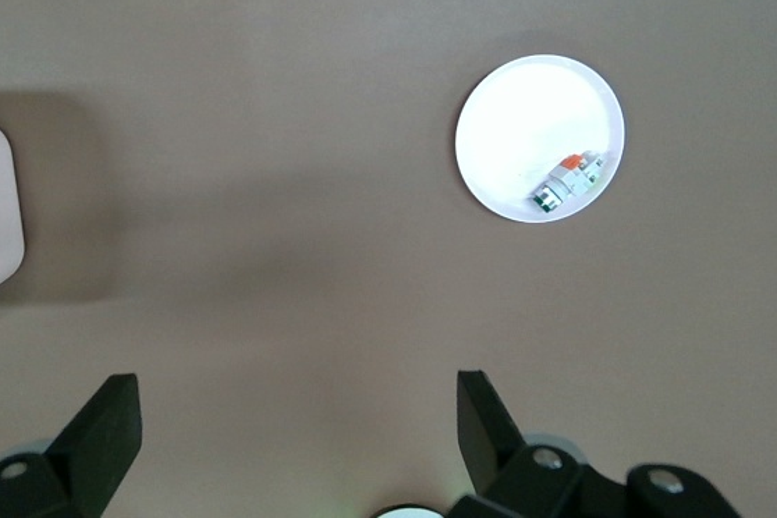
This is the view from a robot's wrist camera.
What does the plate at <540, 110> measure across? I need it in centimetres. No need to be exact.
Somewhere near 19 cm.
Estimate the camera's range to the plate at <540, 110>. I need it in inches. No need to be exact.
Close to 24 in.
